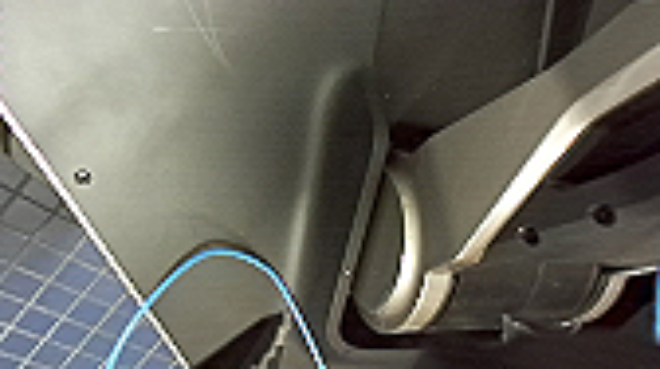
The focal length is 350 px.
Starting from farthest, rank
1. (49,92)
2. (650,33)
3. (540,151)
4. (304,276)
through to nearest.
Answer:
(304,276), (49,92), (540,151), (650,33)

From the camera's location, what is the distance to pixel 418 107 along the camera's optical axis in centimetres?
30.6

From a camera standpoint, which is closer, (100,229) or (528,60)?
(100,229)

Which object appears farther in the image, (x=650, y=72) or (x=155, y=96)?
(x=155, y=96)

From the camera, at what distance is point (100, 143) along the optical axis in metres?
0.22

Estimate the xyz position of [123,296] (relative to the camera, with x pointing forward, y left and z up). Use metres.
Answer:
(0.584, 0.336, -0.172)

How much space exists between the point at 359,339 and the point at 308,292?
61 mm

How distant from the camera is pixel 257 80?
24.0cm

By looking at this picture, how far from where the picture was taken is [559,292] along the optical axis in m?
0.24

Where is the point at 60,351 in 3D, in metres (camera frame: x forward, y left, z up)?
(0.588, 0.446, -0.267)

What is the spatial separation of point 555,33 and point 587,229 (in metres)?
0.27

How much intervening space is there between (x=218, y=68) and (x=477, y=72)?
22.7 cm

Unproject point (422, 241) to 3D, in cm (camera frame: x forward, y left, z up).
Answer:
(20.3, -5.6, -2.8)

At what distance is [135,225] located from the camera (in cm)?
23.5

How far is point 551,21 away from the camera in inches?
13.00

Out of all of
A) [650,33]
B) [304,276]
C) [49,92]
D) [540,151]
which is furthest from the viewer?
[304,276]

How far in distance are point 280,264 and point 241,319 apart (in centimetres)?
5.3

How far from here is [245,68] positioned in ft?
0.77

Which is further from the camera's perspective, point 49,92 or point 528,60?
point 528,60

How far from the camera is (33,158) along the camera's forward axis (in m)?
0.21

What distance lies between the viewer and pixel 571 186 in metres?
0.15

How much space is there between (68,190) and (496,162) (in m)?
0.25

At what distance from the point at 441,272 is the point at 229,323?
0.17 meters
